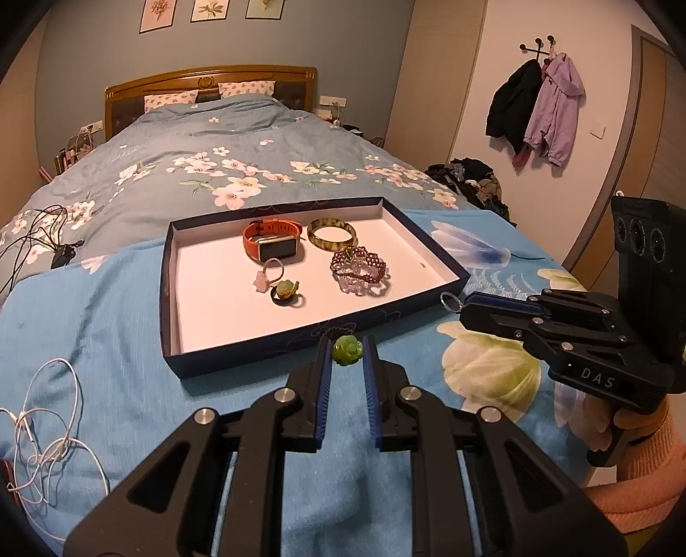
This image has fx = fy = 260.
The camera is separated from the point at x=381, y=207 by 39 cm.
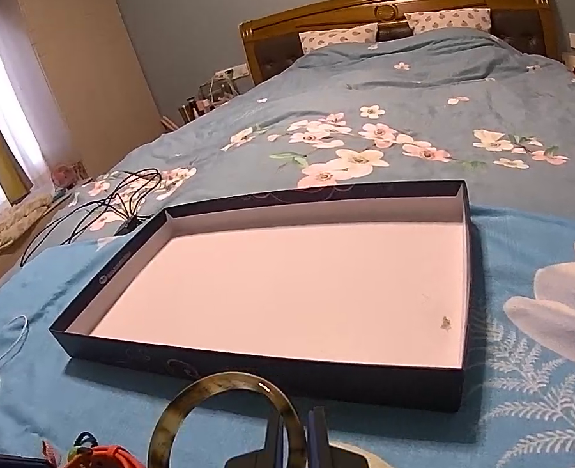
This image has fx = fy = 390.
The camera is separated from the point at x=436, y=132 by 79 cm.
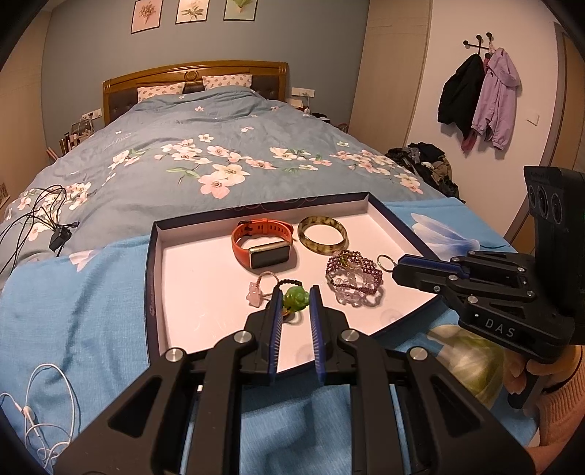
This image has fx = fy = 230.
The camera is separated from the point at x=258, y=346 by 8 cm.
